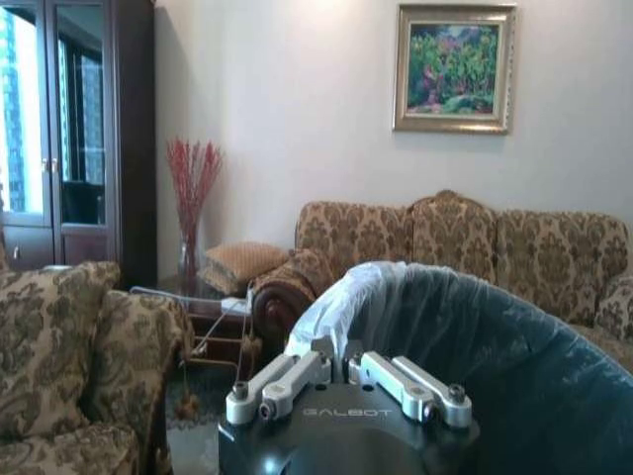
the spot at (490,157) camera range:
227.2 cm
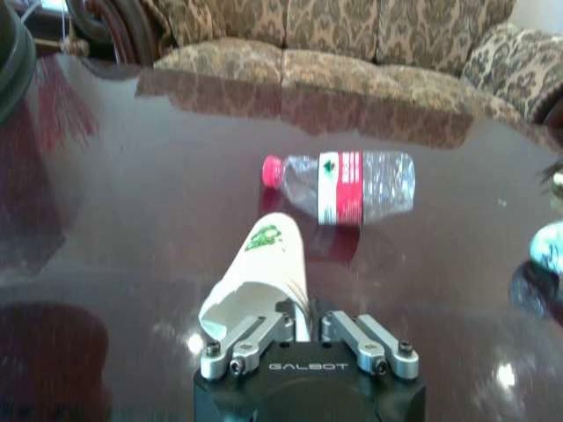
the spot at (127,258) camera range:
30.4 cm
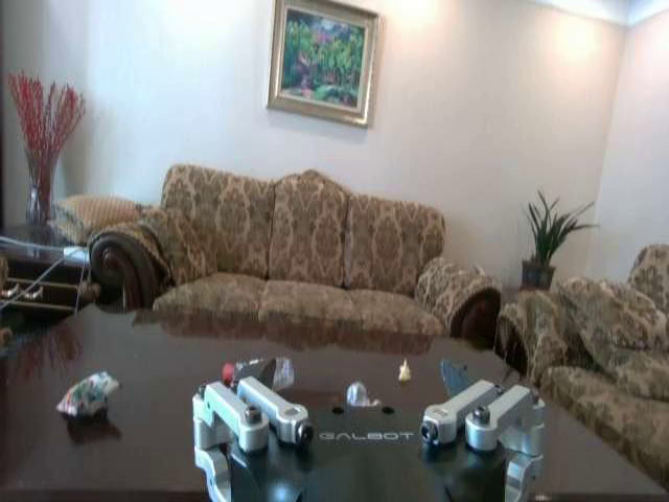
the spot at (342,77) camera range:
265.7 cm
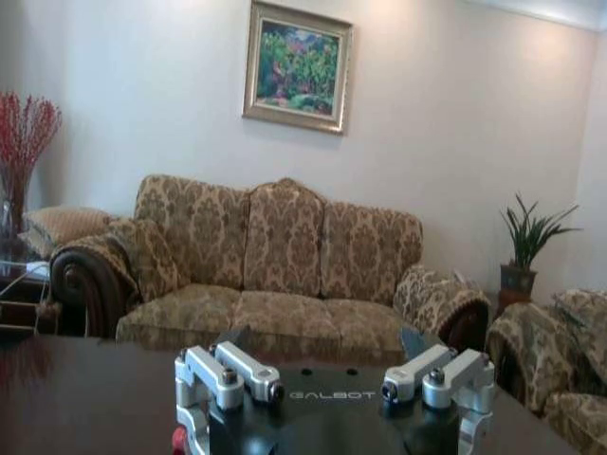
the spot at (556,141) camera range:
273.0 cm
